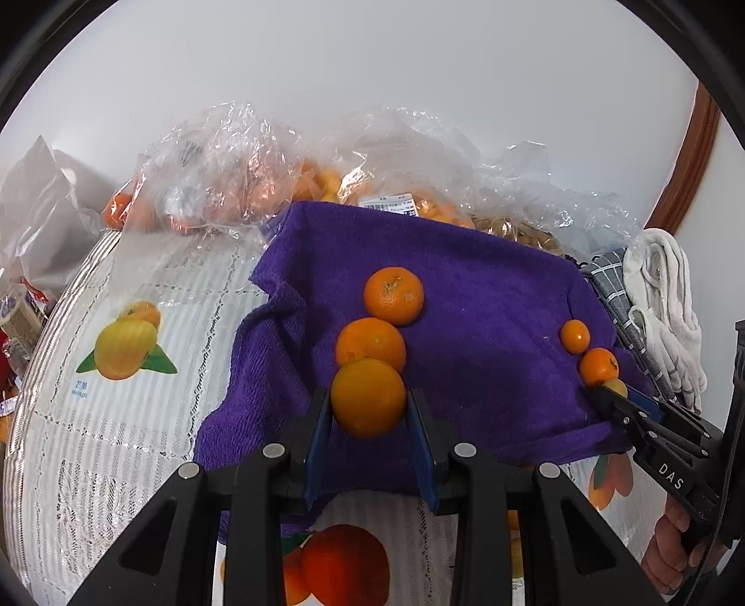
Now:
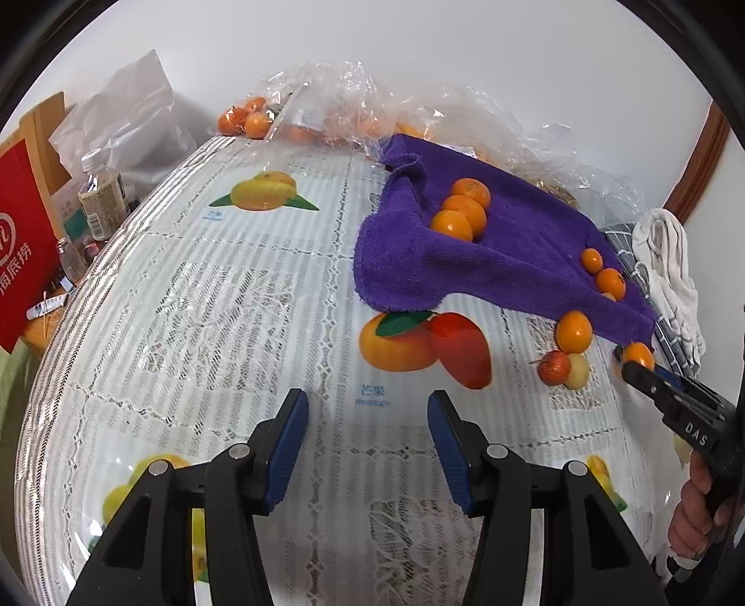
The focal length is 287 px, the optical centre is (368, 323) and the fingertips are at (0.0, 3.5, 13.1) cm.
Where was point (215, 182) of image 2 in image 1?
[84, 328]
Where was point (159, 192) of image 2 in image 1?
[44, 340]
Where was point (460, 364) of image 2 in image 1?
[342, 594]
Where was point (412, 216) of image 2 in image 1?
[243, 430]
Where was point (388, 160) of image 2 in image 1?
[256, 279]
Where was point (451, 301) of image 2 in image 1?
[339, 506]
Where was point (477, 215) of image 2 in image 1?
[386, 356]
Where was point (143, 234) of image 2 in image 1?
[31, 413]
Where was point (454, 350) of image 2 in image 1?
[334, 580]
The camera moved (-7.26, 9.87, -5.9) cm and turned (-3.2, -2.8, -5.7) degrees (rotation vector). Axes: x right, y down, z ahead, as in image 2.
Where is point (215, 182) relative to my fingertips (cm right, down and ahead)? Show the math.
Same point in image 1: (84, 328)
Lens distortion: too large to triangulate
Depth by eye ≈ 20.6 cm
Right of the camera ≈ -13.6 cm
Down from the camera ≈ -12.5 cm
From the fingertips = (right, down, depth) − fingertips = (-13.6, -12.5, 20.6) − (0.0, 3.5, 13.1) = (-13.6, -16.0, 7.5) cm
Would the fingertips close on that exact spot? no
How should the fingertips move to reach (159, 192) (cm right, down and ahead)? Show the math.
Same point in image 1: (44, 340)
Lens distortion: too large to triangulate
Depth by eye ≈ 18.7 cm
Right of the camera ≈ -18.9 cm
Down from the camera ≈ -11.8 cm
From the fingertips = (right, down, depth) − fingertips = (-18.9, -11.8, 18.7) − (0.0, 3.5, 13.1) = (-18.9, -15.3, 5.6) cm
Would the fingertips close on that exact spot? no
